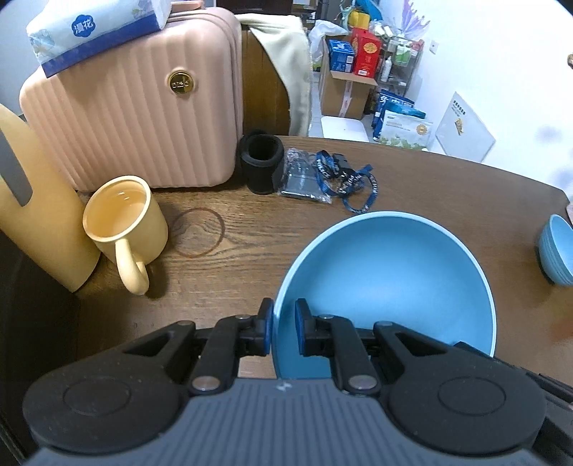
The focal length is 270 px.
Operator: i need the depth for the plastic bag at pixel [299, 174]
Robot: 39.2 cm
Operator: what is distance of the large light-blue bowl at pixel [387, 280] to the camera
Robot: 18.6 cm
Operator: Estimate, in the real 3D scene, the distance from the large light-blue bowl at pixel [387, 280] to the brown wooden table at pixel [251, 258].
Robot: 18.5 cm
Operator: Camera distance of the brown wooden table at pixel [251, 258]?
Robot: 32.8 cm
